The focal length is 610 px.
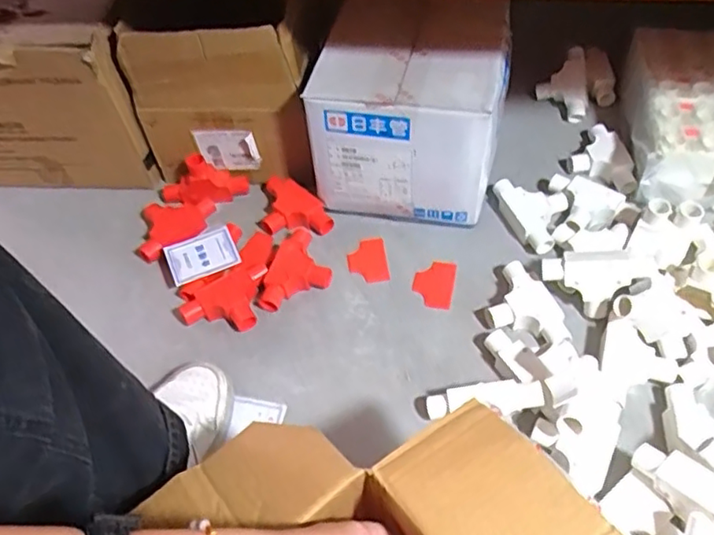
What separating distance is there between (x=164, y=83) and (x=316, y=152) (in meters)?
0.19

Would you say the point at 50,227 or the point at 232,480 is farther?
the point at 50,227

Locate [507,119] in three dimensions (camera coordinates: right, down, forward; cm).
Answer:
(21.8, -21.4, 88.3)

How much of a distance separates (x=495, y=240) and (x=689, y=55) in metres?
0.35

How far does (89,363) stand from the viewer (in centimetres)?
39.1

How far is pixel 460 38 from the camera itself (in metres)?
0.70

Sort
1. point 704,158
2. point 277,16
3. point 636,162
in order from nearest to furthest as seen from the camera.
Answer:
point 277,16 → point 704,158 → point 636,162

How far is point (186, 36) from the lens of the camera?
0.62 m

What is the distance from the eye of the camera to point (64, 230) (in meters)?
0.79

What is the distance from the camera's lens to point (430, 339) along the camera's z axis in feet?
2.15

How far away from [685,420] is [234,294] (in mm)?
470

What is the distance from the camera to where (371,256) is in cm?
73.8

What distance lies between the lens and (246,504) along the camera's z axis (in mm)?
414

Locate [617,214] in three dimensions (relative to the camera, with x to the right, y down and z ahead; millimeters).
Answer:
(304, -62, 709)

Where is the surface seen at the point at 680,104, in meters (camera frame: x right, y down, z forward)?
(0.379, -0.191, 0.713)

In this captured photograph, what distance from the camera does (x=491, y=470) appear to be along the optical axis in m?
0.41

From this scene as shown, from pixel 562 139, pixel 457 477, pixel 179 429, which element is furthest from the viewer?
pixel 562 139

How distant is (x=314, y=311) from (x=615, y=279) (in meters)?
0.33

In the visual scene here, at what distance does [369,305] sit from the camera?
2.289 feet

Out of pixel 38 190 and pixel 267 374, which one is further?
pixel 38 190

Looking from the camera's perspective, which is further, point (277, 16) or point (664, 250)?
point (664, 250)

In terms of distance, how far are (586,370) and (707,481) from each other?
0.13 meters

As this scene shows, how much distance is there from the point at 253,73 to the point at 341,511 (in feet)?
1.56
